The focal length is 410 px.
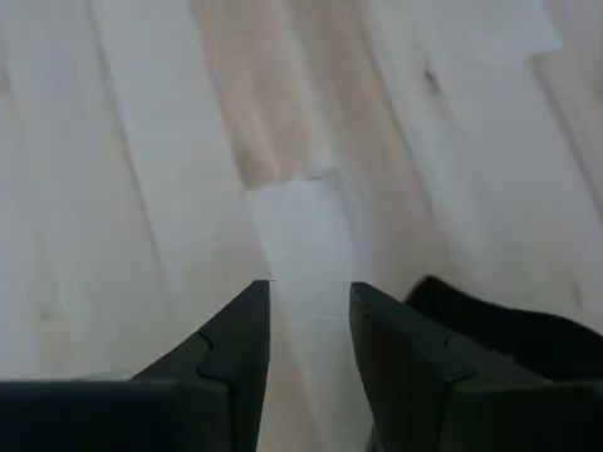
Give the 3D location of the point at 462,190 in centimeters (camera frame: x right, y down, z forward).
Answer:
(7.5, -1.7, 19.6)

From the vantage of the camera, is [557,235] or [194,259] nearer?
[194,259]

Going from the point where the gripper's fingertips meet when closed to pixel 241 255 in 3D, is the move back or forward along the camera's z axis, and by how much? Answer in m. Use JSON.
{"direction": "forward", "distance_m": 0.067}

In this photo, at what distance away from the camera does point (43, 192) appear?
6.62 inches

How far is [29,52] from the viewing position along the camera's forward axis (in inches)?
6.99

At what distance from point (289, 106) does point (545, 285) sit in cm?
14.4

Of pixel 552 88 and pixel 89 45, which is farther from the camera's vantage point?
pixel 552 88

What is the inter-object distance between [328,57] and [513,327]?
0.142 metres

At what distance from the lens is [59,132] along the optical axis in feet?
0.569

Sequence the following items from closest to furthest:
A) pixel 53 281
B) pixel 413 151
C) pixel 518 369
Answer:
pixel 518 369 → pixel 53 281 → pixel 413 151

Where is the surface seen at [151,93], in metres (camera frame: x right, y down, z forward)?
(-0.069, -0.061, 0.182)

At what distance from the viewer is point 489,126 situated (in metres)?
0.204

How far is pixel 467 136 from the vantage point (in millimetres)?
201

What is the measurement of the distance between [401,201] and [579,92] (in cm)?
11.2

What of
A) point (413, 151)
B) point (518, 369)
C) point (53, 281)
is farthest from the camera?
point (413, 151)

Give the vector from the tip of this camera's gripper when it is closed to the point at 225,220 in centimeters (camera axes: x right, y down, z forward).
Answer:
(-3.6, -2.2, 6.8)

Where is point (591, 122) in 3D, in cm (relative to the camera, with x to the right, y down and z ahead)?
(14.4, -5.2, 21.2)

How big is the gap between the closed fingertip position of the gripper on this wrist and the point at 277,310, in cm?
6.8

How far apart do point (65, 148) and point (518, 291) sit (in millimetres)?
214

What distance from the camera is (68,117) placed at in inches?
6.90

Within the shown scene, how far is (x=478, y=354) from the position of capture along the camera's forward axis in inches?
2.70

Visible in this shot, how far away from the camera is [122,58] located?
0.183 m

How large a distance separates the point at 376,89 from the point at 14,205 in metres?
0.173

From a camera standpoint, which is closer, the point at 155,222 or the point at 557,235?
the point at 155,222

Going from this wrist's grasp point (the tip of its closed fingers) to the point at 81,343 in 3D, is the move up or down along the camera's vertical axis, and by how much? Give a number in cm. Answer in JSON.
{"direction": "down", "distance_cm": 2.9}

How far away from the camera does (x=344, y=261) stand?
0.182m

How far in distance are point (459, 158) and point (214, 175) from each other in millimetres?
116
